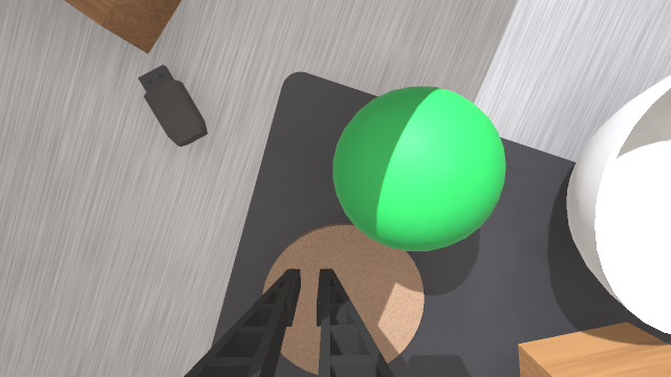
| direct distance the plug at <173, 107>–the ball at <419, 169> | 0.119 meters |
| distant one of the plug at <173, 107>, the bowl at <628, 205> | the bowl |
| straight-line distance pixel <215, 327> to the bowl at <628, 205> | 0.251 meters |
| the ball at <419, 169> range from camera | 0.076 meters |
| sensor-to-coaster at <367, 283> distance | 0.145 meters |
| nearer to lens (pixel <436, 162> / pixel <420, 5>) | pixel <436, 162> |
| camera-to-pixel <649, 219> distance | 0.150 meters |
